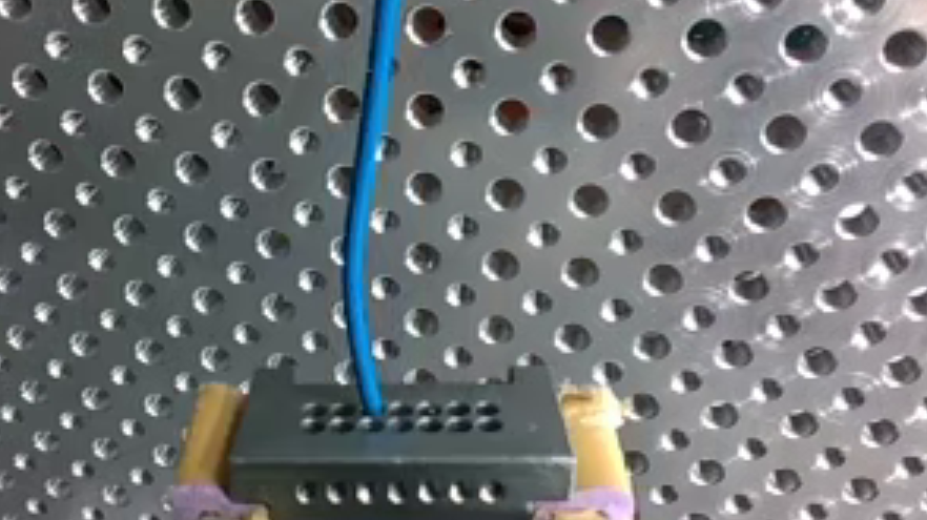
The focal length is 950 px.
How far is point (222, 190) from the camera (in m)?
0.246
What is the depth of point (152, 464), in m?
0.299
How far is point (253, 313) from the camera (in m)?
0.263
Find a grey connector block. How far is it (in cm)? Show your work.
Pixel: (446, 464)
Opposite edges: (234, 447), (569, 447)
Span in pixels = 569 - 234 = 335 px
Actual span ≈ 3.8 cm
Depth = focal length × actual span / span in pixels = 950 × 3.8 / 335 = 10.8 cm
